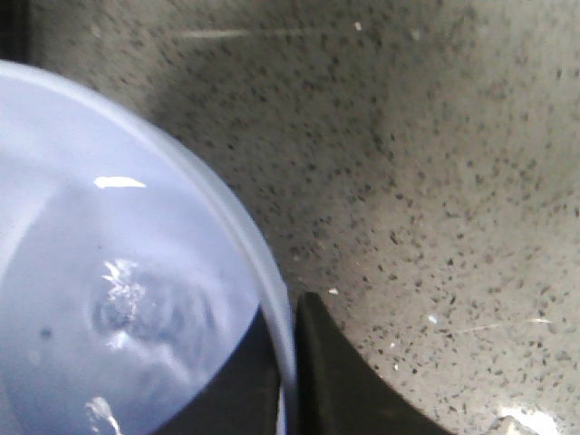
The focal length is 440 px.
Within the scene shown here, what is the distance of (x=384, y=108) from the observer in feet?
0.522

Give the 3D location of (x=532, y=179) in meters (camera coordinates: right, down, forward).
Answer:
(0.079, -0.009, 0.147)

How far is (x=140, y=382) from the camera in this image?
0.486 feet

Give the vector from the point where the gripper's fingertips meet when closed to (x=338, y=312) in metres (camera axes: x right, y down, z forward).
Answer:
(0.016, 0.007, 0.050)

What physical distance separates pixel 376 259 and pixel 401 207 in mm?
21

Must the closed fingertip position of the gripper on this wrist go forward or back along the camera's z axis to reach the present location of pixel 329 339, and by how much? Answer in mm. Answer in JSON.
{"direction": "back", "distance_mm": 28}

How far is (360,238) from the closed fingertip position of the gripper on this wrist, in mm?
56

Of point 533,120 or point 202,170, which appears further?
point 533,120

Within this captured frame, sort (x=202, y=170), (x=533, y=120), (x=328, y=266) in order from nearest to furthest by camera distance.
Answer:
(x=202, y=170) → (x=533, y=120) → (x=328, y=266)

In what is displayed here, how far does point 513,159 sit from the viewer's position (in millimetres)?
149

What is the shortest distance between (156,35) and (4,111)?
7.9 cm

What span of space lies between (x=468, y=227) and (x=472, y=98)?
0.144ft

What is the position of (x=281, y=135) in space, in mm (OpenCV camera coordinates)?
(-5, -28, 168)

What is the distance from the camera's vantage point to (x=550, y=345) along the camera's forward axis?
0.148 m

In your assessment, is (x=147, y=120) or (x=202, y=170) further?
(x=147, y=120)

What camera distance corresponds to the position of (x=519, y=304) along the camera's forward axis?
15.0cm

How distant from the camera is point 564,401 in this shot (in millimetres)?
148

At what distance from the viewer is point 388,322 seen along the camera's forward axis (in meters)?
0.163

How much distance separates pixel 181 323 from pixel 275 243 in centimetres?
4.6

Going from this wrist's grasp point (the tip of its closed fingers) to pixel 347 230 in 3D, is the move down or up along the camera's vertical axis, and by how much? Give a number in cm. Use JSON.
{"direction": "up", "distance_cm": 2.3}

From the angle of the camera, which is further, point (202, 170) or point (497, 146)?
point (497, 146)

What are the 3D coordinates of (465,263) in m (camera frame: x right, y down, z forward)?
(0.059, 0.019, 0.154)

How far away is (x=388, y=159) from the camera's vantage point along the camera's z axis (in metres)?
0.160

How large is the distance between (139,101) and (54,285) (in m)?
0.078

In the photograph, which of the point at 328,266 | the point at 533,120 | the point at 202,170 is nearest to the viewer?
the point at 202,170

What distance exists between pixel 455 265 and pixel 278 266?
0.212 feet

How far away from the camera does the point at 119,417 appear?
148 mm
